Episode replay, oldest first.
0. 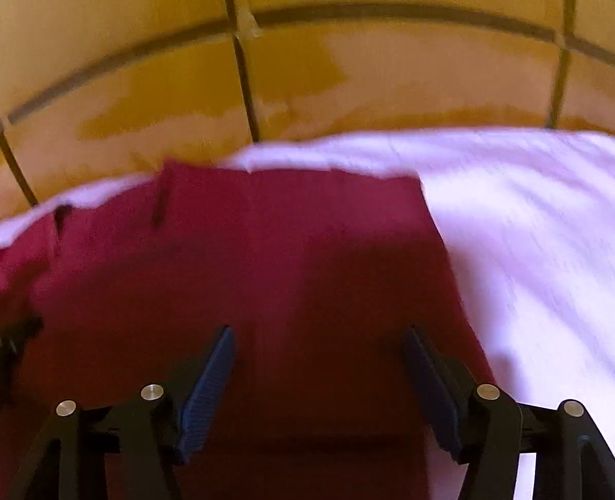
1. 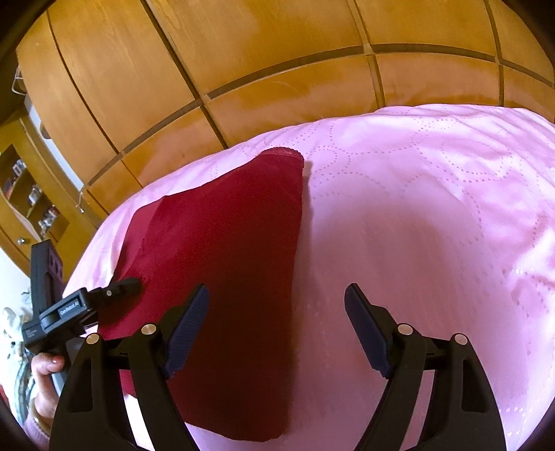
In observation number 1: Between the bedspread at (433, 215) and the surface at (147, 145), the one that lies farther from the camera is the surface at (147, 145).
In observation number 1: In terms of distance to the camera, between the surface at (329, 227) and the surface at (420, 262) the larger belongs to the surface at (329, 227).
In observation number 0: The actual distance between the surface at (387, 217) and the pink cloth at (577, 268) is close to 5.5 inches.
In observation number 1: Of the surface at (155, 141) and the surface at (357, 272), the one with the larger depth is the surface at (155, 141).
